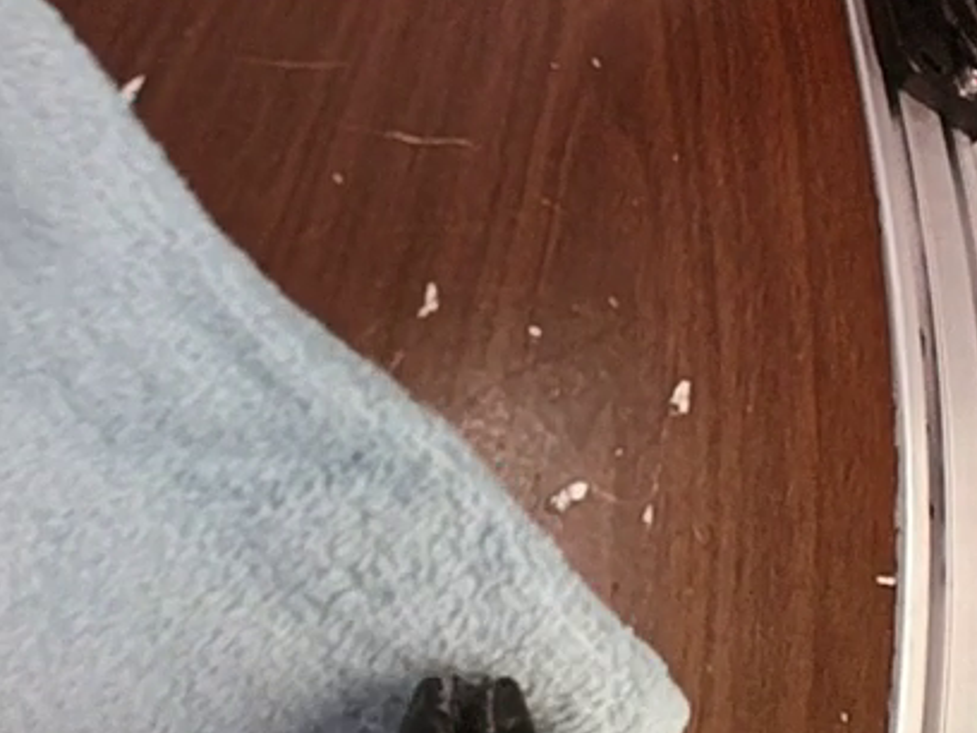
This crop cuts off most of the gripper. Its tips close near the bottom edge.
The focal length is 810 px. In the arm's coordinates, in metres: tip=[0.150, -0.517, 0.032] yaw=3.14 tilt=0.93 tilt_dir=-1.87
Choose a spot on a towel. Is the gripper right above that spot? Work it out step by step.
Towel: pixel (68, 549)
Spot straight below the gripper: (415, 708)
Gap right in the image ≈ -0.051 m
Gap up in the image ≈ 0.018 m
Image right, in the arm's axes = (cos(yaw), sin(yaw)) = (cos(3.14), sin(3.14)) = (-1.000, 0.002)
Image up, in the arm's axes = (-sin(yaw), cos(yaw)) = (-0.002, -1.000)
Move = gap right × image right + gap up × image up = -0.051 × (-1.000, 0.002) + 0.018 × (-0.002, -1.000) = (0.051, -0.018) m
Target = tip + move = (0.150, -0.517) + (0.051, -0.018) = (0.201, -0.535) m
Distance to move = √(0.051² + (-0.018)²) = 0.054 m
Lined up (within 0.02 m)? 0.054 ≥ 0.02, so no
